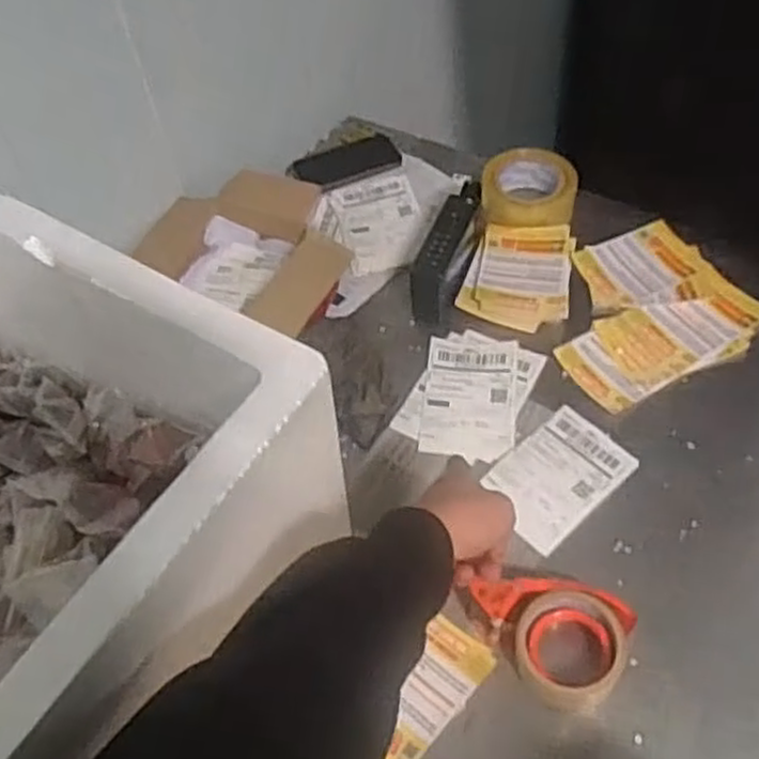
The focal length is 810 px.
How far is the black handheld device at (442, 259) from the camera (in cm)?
95.5
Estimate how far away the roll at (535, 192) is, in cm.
105.1
